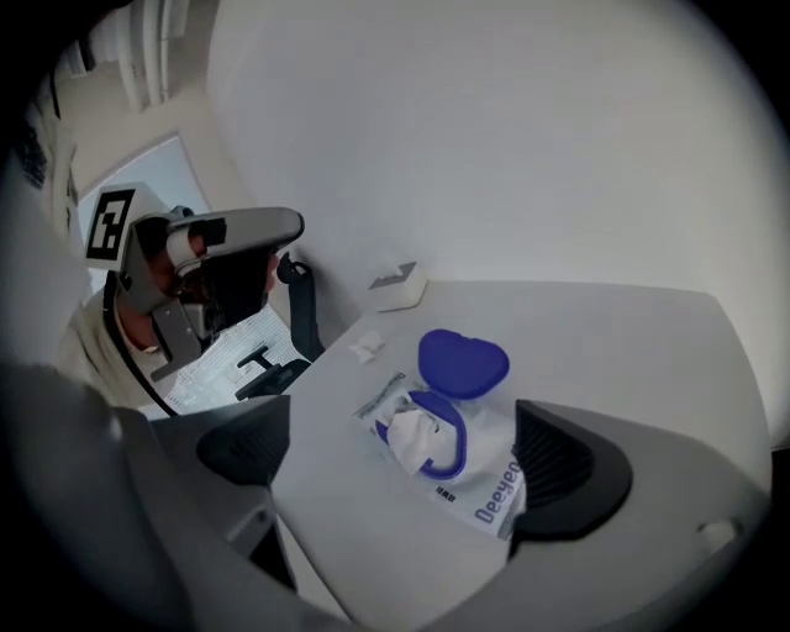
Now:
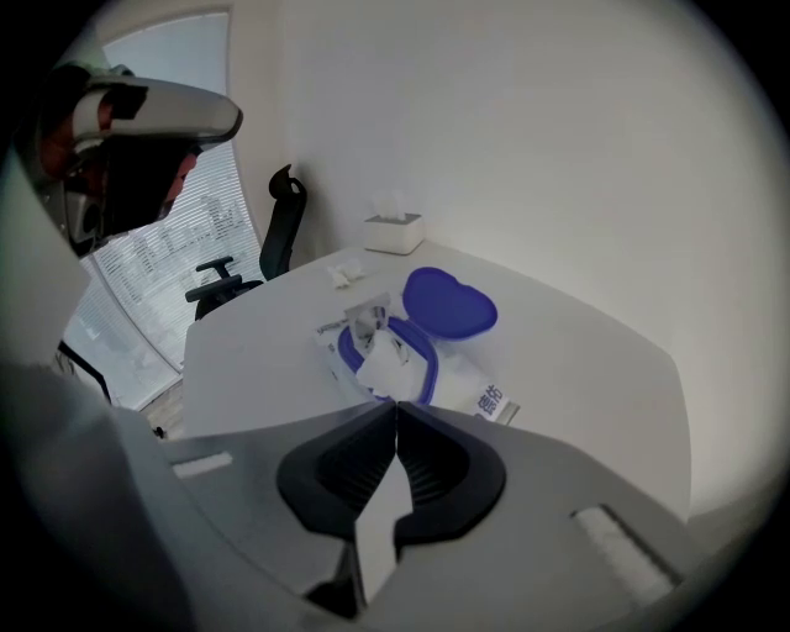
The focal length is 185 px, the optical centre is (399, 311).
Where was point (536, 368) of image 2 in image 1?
[567, 388]
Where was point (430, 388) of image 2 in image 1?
[462, 455]
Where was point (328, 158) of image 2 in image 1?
[318, 237]
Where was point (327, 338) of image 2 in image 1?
[367, 422]
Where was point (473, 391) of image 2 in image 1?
[503, 444]
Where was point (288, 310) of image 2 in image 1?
[328, 397]
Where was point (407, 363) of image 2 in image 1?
[438, 433]
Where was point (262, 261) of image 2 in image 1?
[294, 339]
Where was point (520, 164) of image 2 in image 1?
[483, 182]
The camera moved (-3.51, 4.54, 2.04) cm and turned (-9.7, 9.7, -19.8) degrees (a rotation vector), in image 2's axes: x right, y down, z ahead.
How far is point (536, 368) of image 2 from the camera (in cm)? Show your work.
In image 1: (567, 388)
Lens distortion: too large to triangulate
Estimated depth ≈ 18.7 cm
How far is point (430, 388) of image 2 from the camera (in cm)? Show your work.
In image 1: (462, 455)
Lens distortion: too large to triangulate
Estimated depth ≈ 14.5 cm
